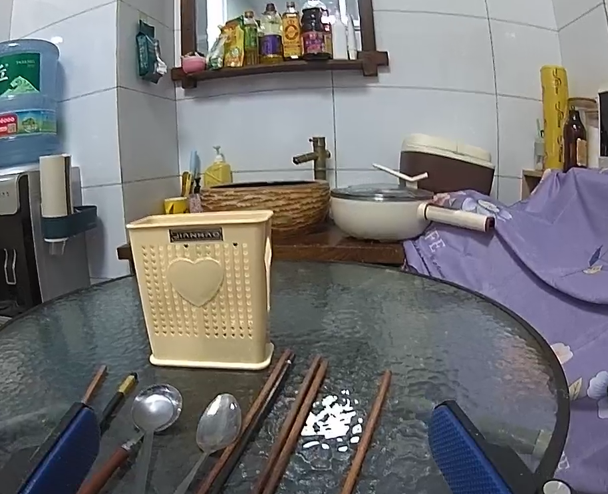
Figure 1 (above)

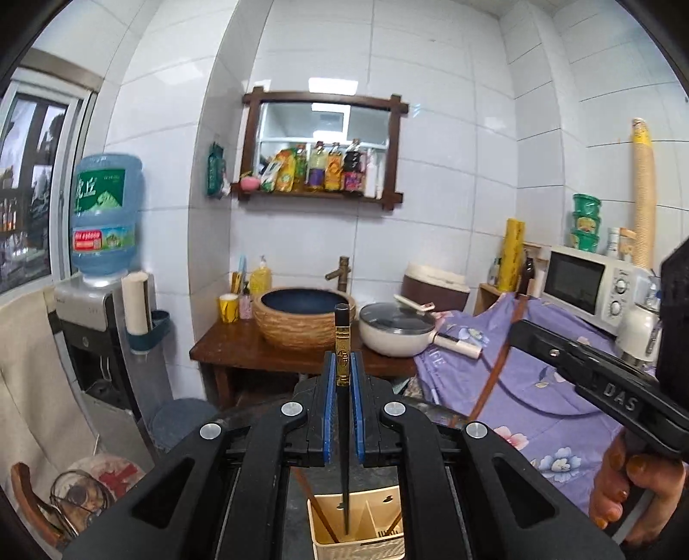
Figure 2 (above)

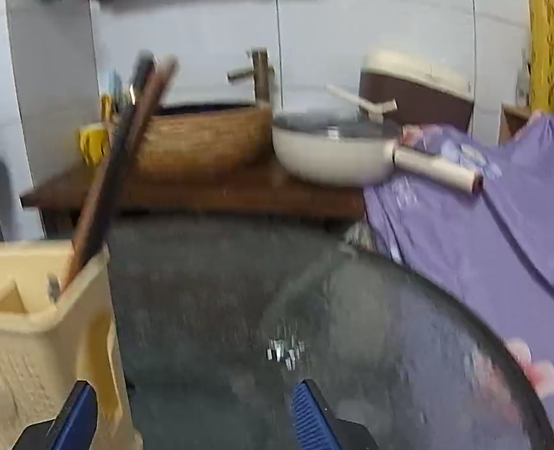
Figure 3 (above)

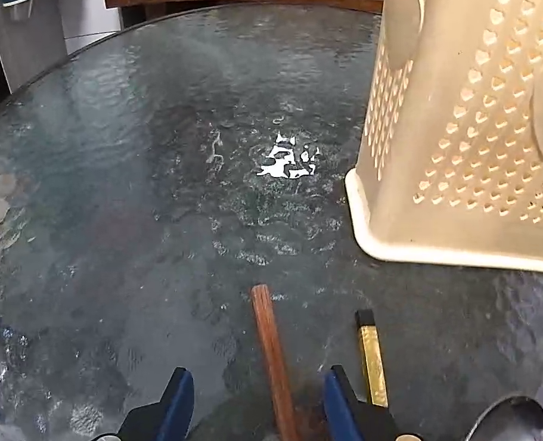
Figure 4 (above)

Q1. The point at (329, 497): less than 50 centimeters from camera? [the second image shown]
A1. yes

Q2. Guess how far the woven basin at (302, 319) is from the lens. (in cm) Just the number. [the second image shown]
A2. 82.2

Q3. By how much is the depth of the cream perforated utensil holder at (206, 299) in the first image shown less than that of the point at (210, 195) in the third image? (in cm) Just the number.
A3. 38.2

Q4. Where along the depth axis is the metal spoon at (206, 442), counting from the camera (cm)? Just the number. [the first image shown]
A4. 28.4

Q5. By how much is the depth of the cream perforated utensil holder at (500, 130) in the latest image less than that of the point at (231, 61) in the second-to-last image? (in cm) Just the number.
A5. 100.7

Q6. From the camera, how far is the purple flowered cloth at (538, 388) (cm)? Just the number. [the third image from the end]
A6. 66.3

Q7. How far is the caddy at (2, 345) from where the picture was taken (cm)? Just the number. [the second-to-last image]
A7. 13.4

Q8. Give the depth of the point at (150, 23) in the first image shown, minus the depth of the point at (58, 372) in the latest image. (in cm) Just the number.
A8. 110.3

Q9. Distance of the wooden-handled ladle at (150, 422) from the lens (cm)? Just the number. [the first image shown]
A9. 29.9

